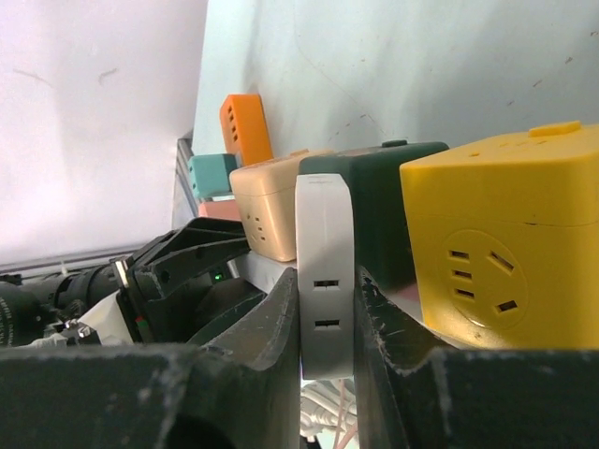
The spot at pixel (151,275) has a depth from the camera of 24.0 centimeters.
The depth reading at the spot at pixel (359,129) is 29.3 centimeters.
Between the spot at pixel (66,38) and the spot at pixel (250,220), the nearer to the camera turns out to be the spot at pixel (250,220).
